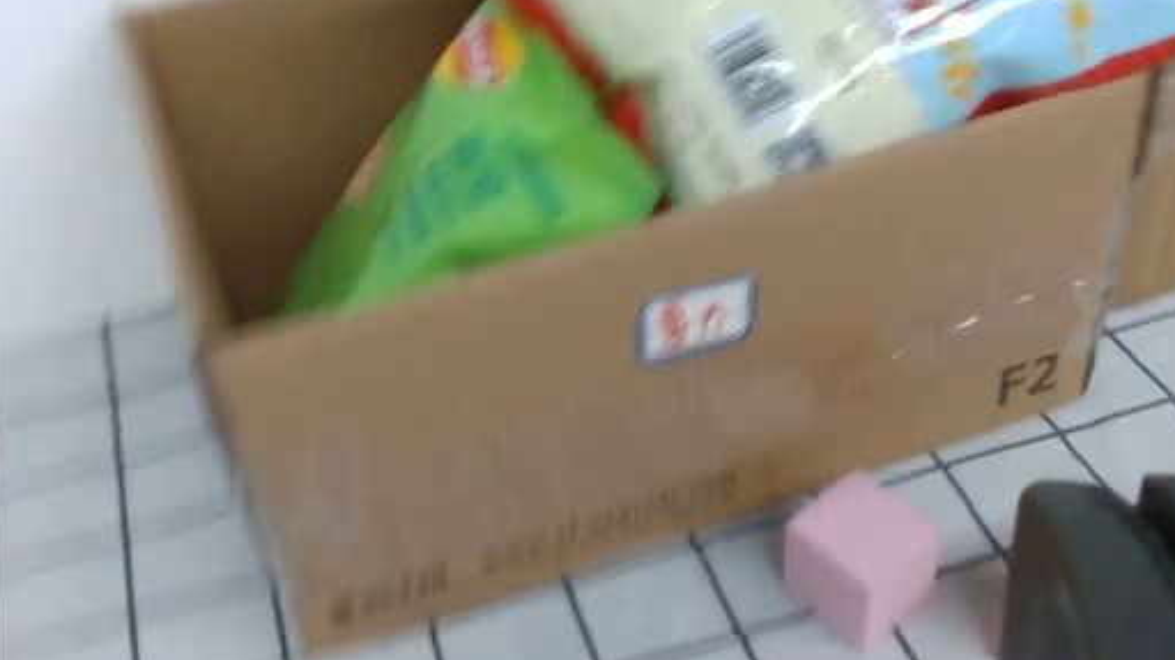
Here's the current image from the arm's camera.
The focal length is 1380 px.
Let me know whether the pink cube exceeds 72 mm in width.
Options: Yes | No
No
